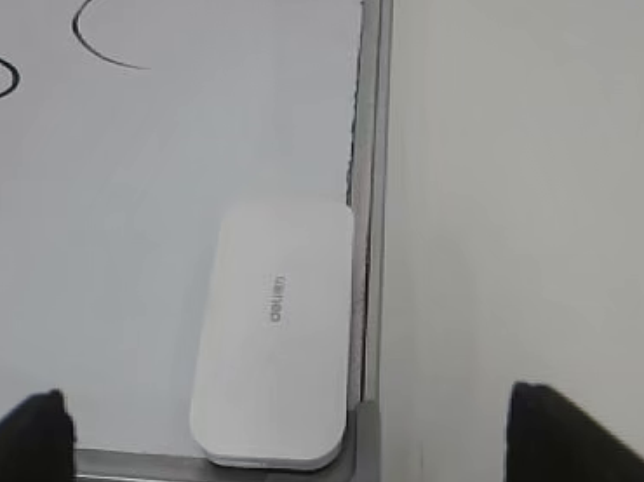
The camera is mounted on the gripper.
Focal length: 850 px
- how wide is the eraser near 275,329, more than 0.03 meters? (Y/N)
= Y
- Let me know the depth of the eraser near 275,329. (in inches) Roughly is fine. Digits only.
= 14
